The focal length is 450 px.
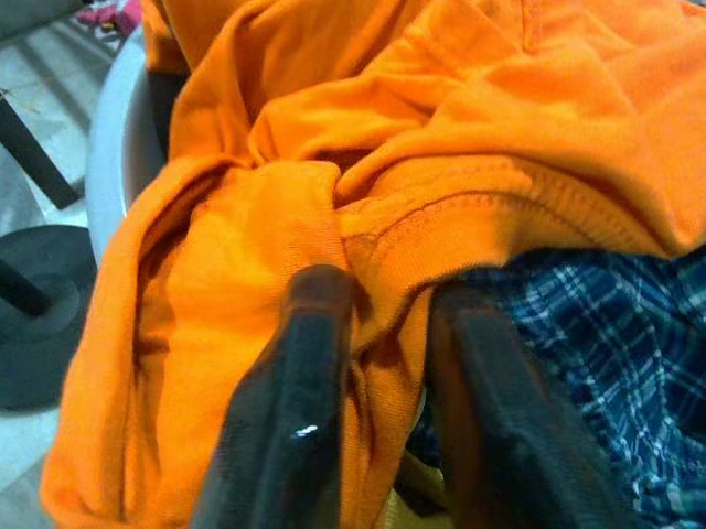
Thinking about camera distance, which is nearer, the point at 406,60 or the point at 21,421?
the point at 406,60

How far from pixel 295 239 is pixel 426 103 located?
0.055 m

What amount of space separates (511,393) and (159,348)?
92 millimetres

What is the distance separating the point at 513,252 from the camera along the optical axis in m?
0.093

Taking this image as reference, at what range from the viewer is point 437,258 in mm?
85

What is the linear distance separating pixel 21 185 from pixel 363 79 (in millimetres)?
906

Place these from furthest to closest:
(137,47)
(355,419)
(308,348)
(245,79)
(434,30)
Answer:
(137,47) → (245,79) → (434,30) → (355,419) → (308,348)

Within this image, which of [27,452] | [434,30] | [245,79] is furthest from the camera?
[27,452]

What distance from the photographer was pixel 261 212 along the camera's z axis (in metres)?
0.121

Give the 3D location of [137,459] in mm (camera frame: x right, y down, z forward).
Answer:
(-49, 44, 101)

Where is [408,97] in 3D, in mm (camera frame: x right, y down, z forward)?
(16, -48, 129)

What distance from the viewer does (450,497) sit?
0.245 ft

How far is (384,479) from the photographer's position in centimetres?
9.2

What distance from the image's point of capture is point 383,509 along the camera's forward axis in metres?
0.101

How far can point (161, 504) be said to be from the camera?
9.5 cm

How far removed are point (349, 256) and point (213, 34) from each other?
11.1 centimetres

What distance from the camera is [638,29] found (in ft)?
0.384

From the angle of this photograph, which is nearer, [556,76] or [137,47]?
[556,76]

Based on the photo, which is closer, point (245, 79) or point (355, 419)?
point (355, 419)

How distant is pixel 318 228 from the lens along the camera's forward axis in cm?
10.5

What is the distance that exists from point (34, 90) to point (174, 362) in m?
1.052

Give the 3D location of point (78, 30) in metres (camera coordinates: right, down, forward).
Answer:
(-0.602, -0.510, 0.979)

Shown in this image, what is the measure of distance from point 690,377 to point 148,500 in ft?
0.448
